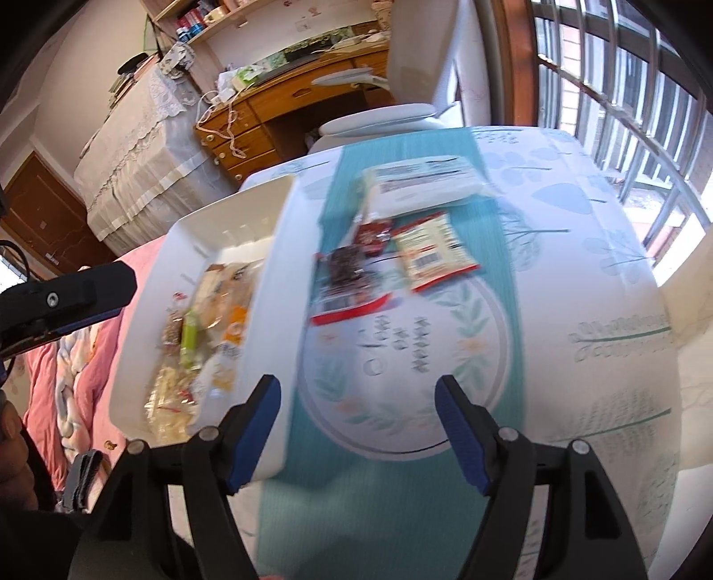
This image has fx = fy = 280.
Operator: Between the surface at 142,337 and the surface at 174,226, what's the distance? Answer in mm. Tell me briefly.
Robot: I get 176 millimetres.
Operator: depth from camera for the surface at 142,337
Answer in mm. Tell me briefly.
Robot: The surface at 142,337 sits about 287 millimetres away.
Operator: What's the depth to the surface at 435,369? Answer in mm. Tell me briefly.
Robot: 228 millimetres.
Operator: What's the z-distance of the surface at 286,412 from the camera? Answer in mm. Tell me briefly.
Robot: It's 233 millimetres away.
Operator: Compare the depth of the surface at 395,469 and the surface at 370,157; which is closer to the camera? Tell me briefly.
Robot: The surface at 395,469 is the nearer one.
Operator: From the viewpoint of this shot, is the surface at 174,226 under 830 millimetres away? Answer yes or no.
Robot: Yes.
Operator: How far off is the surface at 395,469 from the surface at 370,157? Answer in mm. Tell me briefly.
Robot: Around 433 millimetres.
